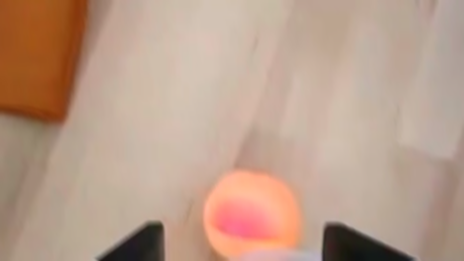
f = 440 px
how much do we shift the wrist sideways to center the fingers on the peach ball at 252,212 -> 1.3 centimetres right, roughly.
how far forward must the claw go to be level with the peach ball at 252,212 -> 11.0 centimetres along the approach axis.
